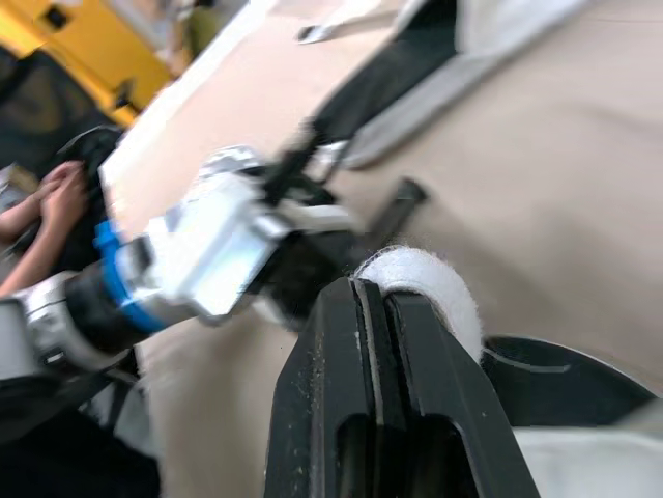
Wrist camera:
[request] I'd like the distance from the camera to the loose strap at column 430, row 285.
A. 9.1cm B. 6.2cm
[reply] A
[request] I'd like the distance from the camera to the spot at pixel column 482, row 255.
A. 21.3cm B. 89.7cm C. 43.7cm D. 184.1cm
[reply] A
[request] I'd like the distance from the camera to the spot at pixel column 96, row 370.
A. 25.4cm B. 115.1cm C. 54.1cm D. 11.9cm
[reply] A
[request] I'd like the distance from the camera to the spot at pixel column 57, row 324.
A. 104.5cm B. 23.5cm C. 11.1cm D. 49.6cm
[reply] B
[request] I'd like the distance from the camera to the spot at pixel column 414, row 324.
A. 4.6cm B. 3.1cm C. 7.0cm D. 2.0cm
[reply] C
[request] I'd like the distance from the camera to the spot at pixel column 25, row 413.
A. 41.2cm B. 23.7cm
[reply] B
